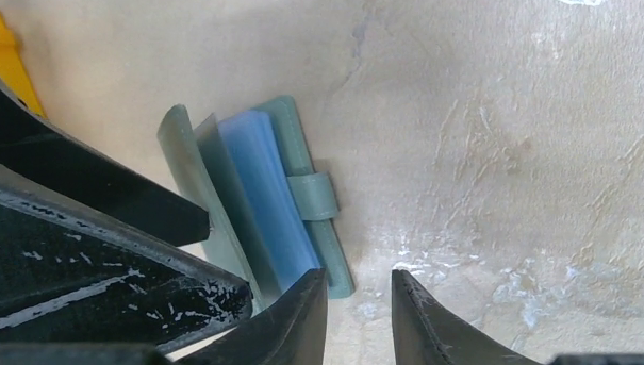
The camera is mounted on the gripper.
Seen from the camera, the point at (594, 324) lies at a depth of 17.3 cm.
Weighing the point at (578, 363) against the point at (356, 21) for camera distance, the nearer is the point at (578, 363).
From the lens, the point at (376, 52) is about 19.8 cm away.
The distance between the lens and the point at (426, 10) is 18.3 cm.
